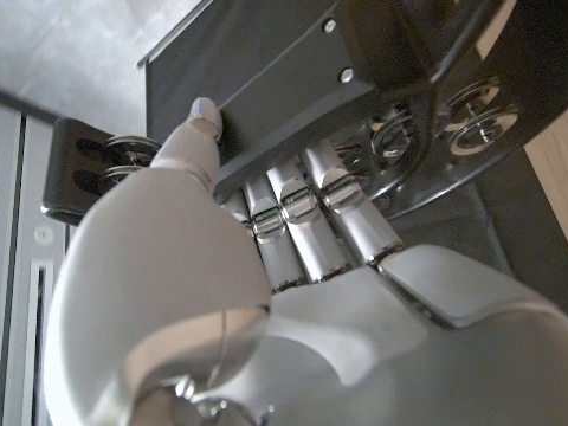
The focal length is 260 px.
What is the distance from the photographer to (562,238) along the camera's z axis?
41.2 centimetres

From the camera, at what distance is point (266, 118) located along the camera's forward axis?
10.3 centimetres

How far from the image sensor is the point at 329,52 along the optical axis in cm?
9.5

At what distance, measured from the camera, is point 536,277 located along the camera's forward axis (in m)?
0.412

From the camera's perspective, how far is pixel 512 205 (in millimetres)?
440

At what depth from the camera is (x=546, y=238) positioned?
0.418m

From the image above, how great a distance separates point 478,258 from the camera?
0.443 m

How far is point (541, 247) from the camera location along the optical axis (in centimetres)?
41.8

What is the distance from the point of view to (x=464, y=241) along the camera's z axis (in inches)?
17.89
